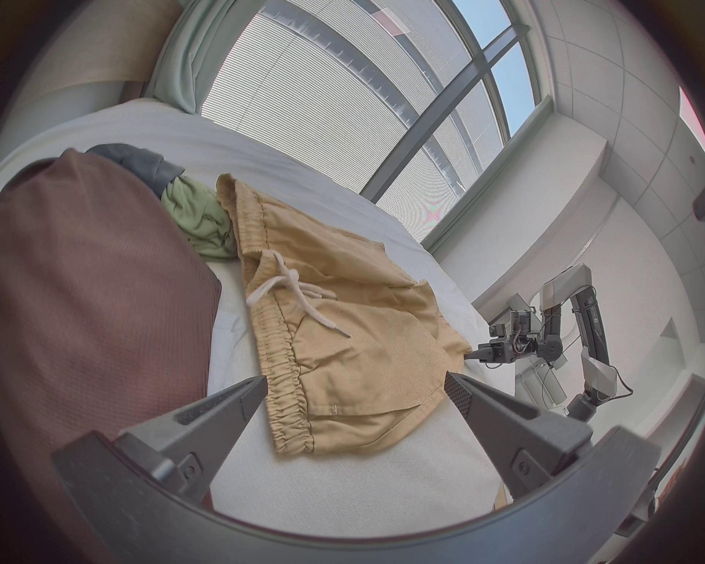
Measured from the camera, is point <194, 299> farther than point <461, 148>?
No.
Let me know the depth of point <314, 298>. [millimetres]
About 199 mm.
What's the depth to point <375, 308> in millimetres?
About 283 mm.
How far does point <483, 132> lie from the point of view of this shot in millimetres?
About 1333 mm.
From the camera, how far is point <223, 281> in millimetres?
About 170 mm.
